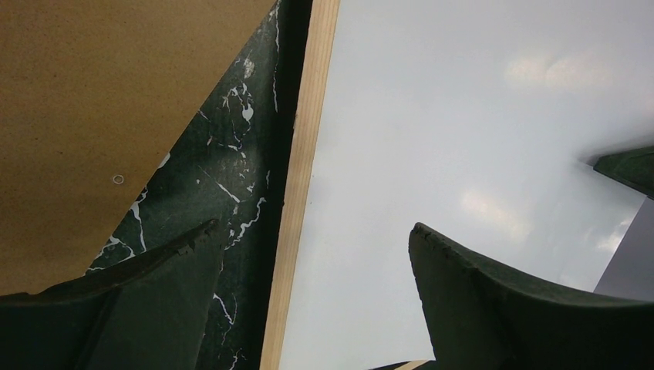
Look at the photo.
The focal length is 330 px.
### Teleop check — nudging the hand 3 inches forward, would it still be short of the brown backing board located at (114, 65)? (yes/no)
No.

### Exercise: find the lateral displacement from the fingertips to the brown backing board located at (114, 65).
Left by 7.9 centimeters.

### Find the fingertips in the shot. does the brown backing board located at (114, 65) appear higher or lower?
Higher.

